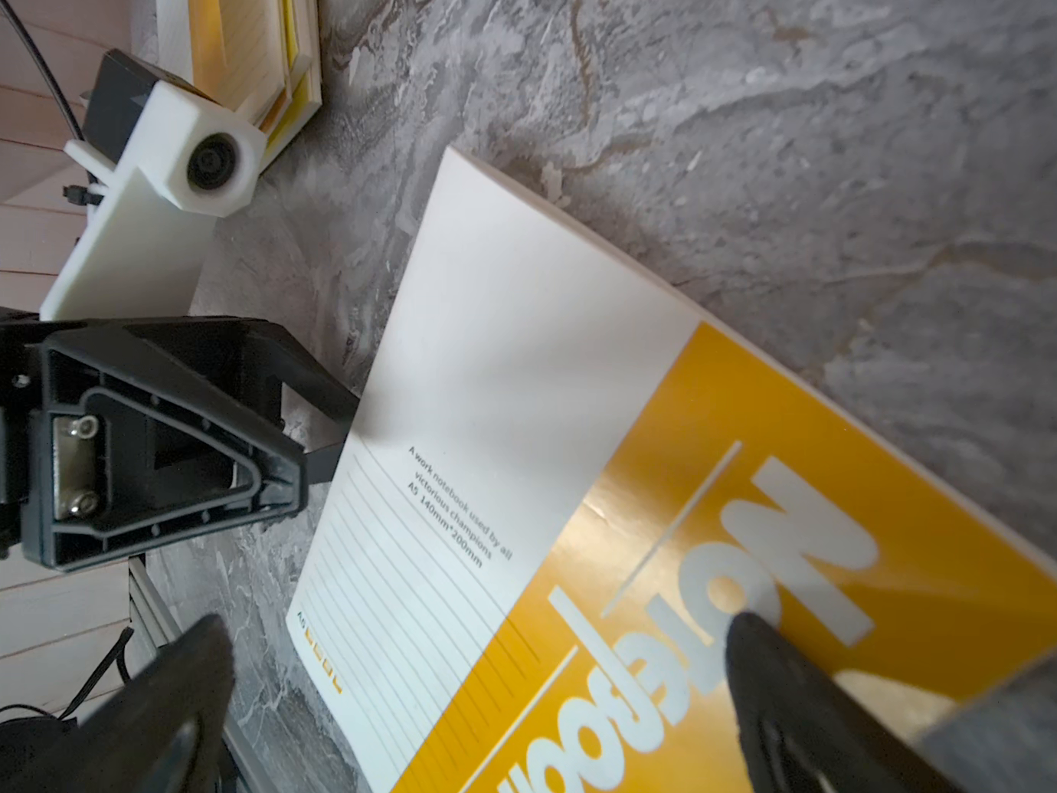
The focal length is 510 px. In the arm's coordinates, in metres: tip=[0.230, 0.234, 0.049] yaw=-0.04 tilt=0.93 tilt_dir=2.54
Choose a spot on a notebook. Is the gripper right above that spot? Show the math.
Notebook: at (598, 481)
Going straight down, the gripper lands at: (602, 588)
Offset right in the image ~ -0.001 m
Offset up in the image ~ 0.023 m
Image right, in the arm's axes = (cos(yaw), sin(yaw)) = (cos(-0.04), sin(-0.04)) = (0.999, -0.040)
Image up, in the arm's axes = (-sin(yaw), cos(yaw)) = (0.040, 0.999)
Move = offset right * image right + offset up * image up = -0.001 * (0.999, -0.040) + 0.023 * (0.040, 0.999) = (0.000, 0.023) m
New position = tip + move = (0.230, 0.234) + (0.000, 0.023) = (0.230, 0.257) m
Distance to move = sqrt(0.000**2 + 0.023**2) = 0.023 m
Lined up (within 0.02 m)? 0.023 >= 0.02, so no
